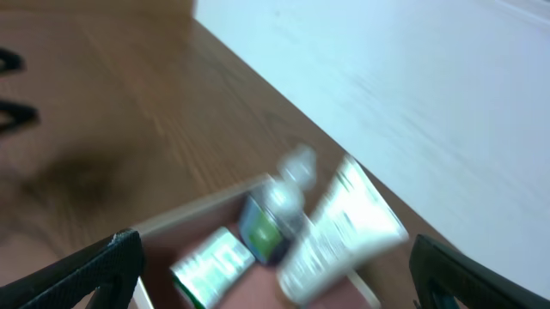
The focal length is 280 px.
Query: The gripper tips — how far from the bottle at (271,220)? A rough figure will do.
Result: roughly 228mm
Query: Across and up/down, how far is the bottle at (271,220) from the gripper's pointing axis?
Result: left by 2mm; down by 131mm
